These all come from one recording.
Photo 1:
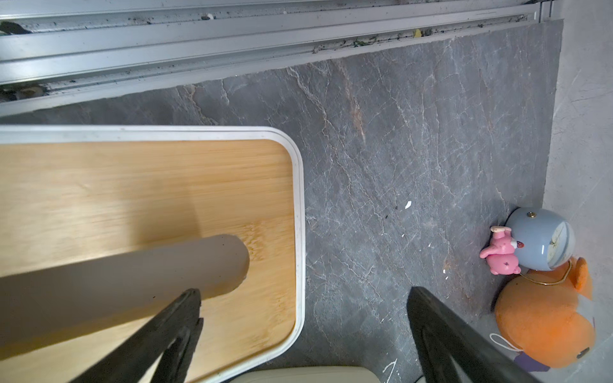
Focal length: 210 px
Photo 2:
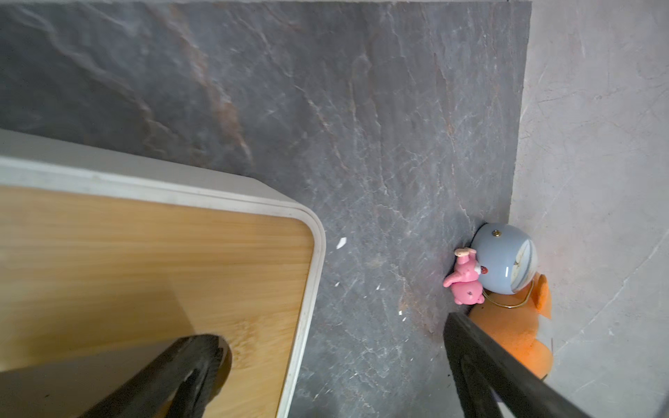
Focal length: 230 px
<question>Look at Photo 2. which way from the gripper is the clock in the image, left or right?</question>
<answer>right</answer>
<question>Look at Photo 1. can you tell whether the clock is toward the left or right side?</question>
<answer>right</answer>
